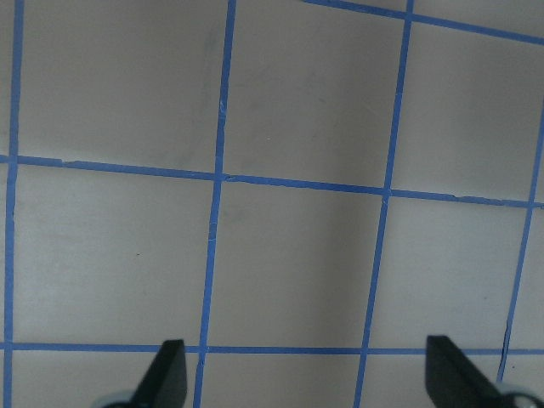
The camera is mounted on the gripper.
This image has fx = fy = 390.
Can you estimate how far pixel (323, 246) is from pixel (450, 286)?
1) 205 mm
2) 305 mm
1)
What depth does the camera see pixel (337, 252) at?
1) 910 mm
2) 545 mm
2)
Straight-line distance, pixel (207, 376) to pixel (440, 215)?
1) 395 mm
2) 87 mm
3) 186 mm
1)
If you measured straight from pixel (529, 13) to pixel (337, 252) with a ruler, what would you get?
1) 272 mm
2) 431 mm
2)
